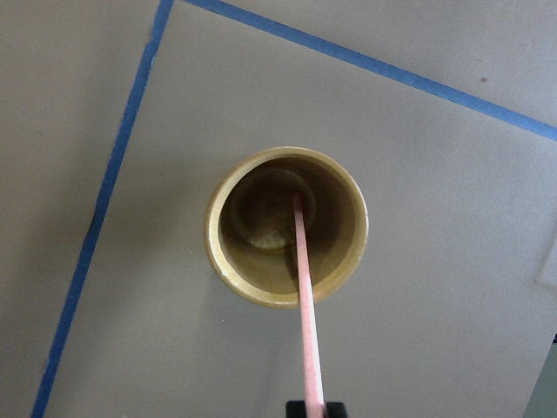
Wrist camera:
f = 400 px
> what depth is the spot at <454, 386> at
0.355 meters
> What's the straight distance from the spot at <454, 386> over to the spot at <372, 48>?
0.299 meters
> What is the depth value of the spot at <498, 347>?
0.354 meters
> Depth reading at the spot at <491, 303>?
0.350 meters
> How far from the camera would you say the spot at <512, 55> is?
0.332 meters
